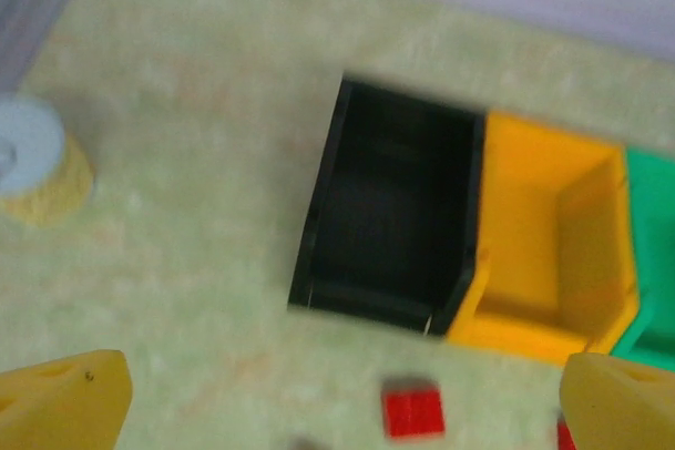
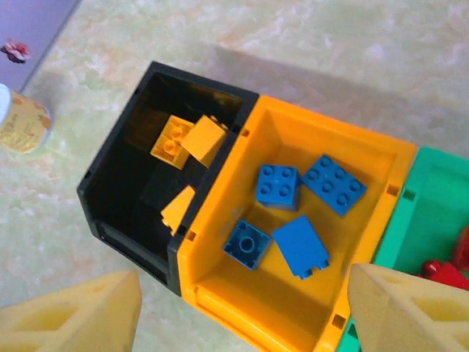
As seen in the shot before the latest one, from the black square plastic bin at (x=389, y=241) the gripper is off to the left.
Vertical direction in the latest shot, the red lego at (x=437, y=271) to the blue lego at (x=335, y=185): up.
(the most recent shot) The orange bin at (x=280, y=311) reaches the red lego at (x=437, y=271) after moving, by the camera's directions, 0.103m to the right, 0.052m up and 0.049m back.
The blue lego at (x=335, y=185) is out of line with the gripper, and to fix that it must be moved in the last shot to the left.
